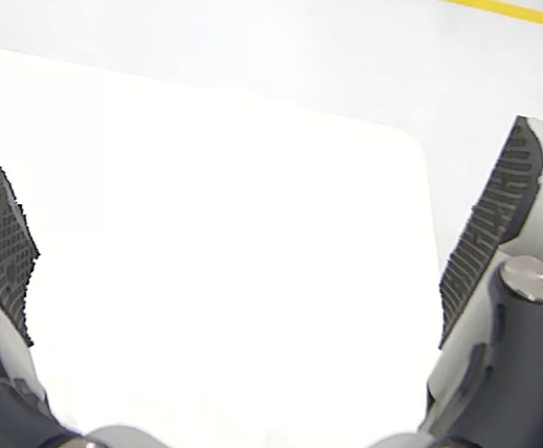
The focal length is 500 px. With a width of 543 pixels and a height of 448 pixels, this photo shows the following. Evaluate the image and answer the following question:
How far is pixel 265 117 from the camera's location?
42.3 cm

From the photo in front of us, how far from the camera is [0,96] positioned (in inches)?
15.48

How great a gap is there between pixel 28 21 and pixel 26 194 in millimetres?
1346

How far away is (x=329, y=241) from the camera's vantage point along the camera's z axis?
36.6 centimetres

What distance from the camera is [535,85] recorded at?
1611mm

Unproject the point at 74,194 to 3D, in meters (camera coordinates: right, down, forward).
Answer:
(-0.143, -0.020, 0.358)

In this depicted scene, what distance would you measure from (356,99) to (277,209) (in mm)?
1146

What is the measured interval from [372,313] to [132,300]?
0.155 meters

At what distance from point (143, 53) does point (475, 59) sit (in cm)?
109.8

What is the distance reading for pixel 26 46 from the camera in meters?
1.372

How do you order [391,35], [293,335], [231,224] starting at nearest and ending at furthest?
1. [293,335]
2. [231,224]
3. [391,35]

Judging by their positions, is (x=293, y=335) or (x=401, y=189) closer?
(x=293, y=335)

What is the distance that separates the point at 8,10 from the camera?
1.438m

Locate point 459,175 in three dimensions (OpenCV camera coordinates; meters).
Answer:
(0.502, -0.126, 1.352)

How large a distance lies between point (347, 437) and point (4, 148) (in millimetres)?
307

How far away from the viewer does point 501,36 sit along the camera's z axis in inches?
68.53

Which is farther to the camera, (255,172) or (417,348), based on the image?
(255,172)

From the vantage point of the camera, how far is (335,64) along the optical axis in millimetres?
1507

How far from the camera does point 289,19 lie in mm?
1598

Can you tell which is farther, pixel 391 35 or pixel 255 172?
pixel 391 35

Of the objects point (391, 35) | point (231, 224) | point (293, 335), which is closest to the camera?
point (293, 335)

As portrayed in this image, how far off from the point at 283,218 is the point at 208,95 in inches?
5.33

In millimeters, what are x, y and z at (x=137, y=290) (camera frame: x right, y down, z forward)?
(-87, 42, 327)
